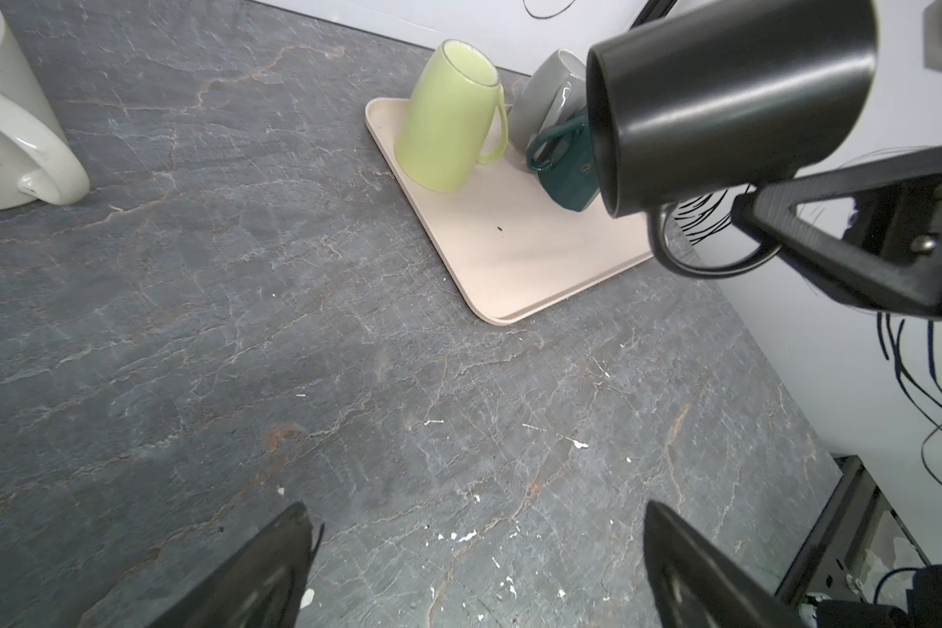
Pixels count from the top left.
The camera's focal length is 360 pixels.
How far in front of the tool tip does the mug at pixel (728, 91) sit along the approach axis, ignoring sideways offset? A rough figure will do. 0.11 m
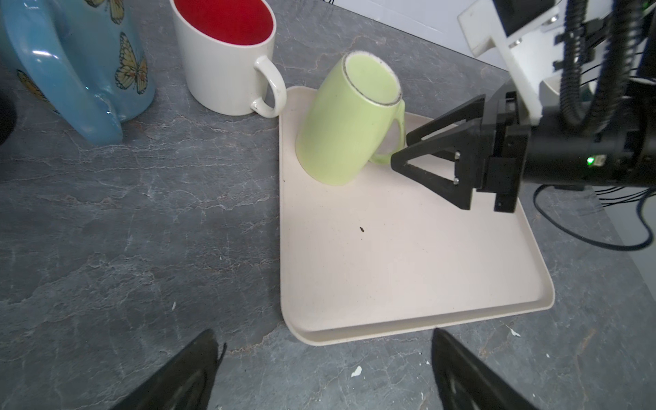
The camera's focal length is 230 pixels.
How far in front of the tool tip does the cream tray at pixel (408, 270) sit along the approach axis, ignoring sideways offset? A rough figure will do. 0.14 m
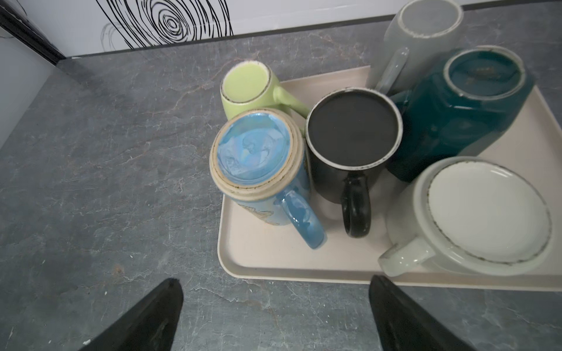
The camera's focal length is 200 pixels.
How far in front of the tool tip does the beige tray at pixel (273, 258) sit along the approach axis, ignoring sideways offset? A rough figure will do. 0.11 m
